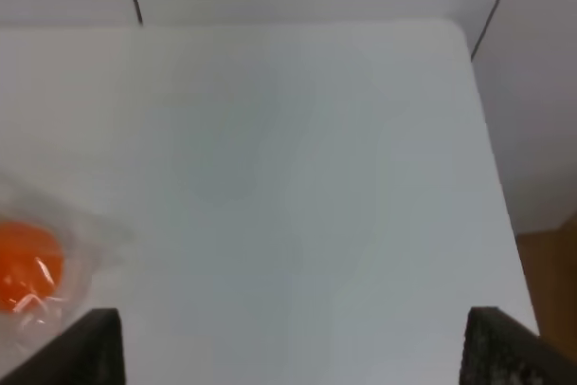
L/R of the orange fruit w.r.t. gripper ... Left.
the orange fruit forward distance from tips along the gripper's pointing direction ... 342 mm.
